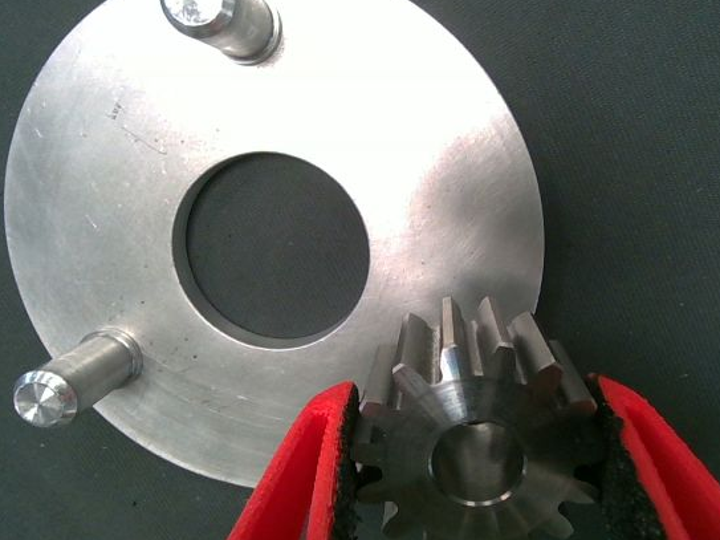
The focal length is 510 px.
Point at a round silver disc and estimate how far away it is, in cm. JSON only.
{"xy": [370, 94], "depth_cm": 11.8}
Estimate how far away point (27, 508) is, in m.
0.153
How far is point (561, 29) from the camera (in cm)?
12.0
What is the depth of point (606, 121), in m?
0.125
